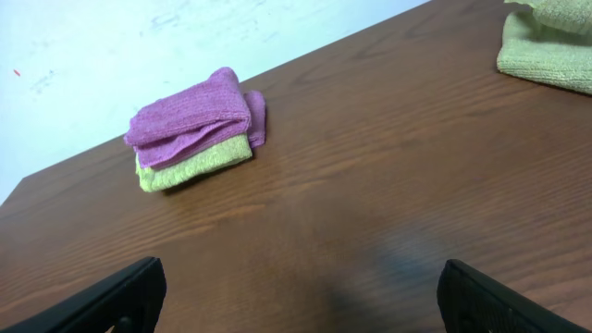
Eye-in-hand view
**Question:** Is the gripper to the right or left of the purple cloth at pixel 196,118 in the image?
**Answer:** right

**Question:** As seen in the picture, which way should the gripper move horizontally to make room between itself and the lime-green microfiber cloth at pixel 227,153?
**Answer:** right

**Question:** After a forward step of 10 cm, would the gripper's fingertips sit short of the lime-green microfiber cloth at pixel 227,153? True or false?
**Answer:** true

